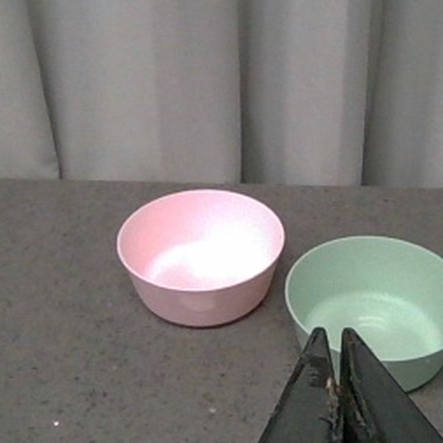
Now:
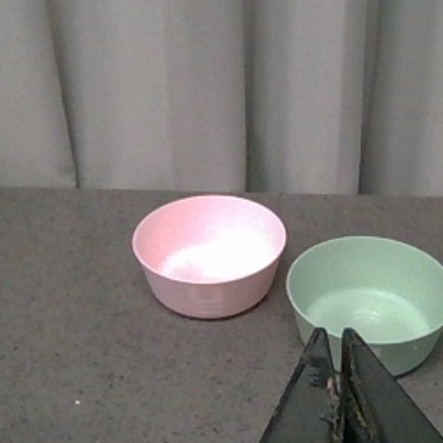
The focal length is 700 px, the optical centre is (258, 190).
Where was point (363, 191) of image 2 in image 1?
[366, 181]
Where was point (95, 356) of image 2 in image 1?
[76, 370]
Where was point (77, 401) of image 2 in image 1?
[56, 423]
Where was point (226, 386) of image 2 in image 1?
[219, 404]
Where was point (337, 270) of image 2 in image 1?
[339, 273]
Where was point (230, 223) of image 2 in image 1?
[223, 220]
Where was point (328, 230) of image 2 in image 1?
[329, 225]
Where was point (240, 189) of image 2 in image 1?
[235, 180]
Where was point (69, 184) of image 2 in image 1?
[51, 175]
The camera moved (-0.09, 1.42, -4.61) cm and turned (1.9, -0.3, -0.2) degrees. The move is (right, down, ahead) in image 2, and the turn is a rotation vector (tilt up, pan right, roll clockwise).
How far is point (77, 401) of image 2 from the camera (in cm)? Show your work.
Same point in image 1: (56, 423)
Lens distortion: small
Without the rotation = (56, 423) rotated by (-1.9, 0.3, 0.2) degrees = (57, 448)
Shift in y = 448 − 401 = 47 px
Pixels from centre = 448 − 190 = 258 px
Depth = (focal length × move down − pixels from centre × move ahead) ÷ shift = (700 × 1.42 − 258 × (-4.61)) ÷ 47 = (994 − (-1189.38)) ÷ 47 = 2183.38 ÷ 47 = 46.5 cm
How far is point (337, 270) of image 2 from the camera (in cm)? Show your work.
Same point in image 1: (339, 273)
Lens distortion: small
Without the rotation = (339, 273) rotated by (-1.9, 0.3, 0.2) degrees = (343, 297)
Shift in y = 297 − 270 = 27 px
Pixels from centre = 297 − 190 = 107 px
Depth = (focal length × move down − pixels from centre × move ahead) ÷ shift = (700 × 1.42 − 107 × (-4.61)) ÷ 27 = (994 − (-493.27)) ÷ 27 = 1487.27 ÷ 27 = 55.1 cm
